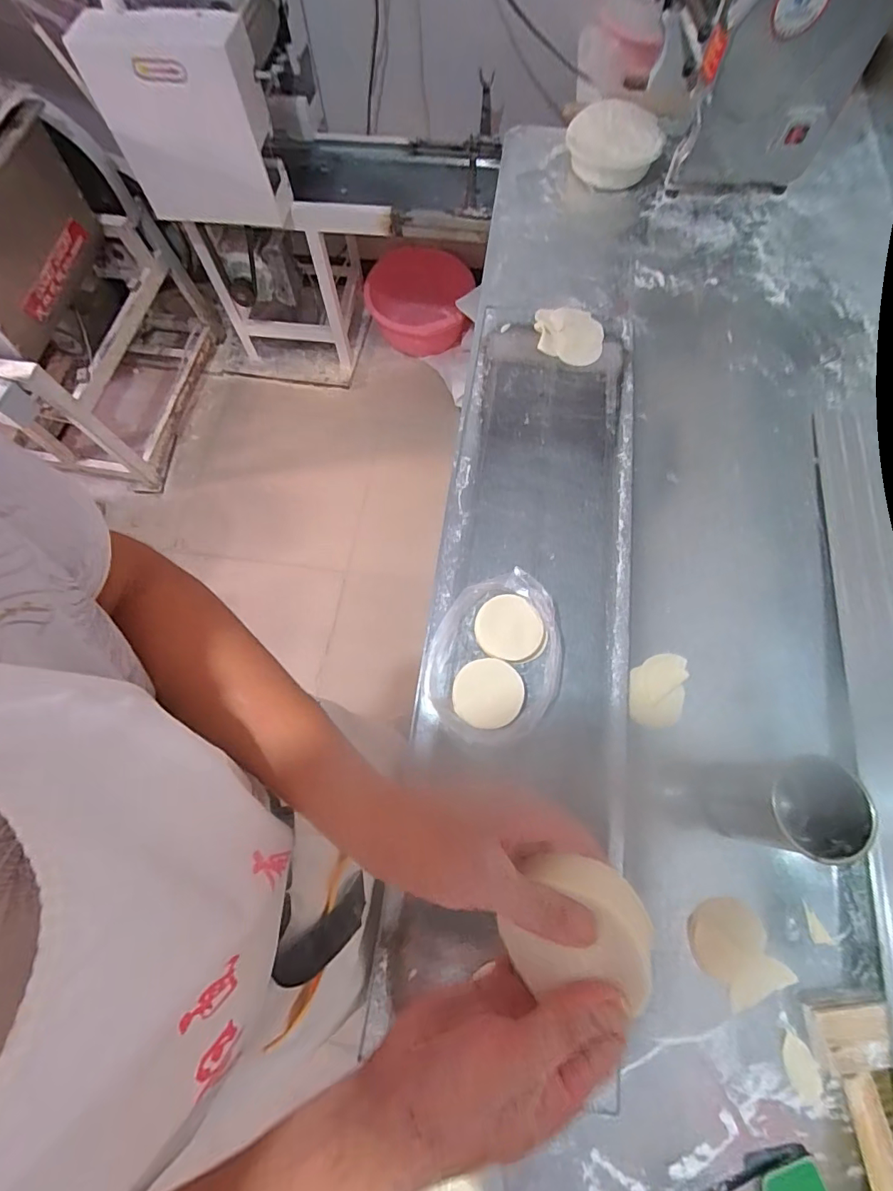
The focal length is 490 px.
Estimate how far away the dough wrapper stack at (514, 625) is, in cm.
64.7
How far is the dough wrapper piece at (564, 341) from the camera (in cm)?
83.7
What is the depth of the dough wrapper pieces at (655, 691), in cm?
64.7
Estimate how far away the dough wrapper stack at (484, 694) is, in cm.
62.1
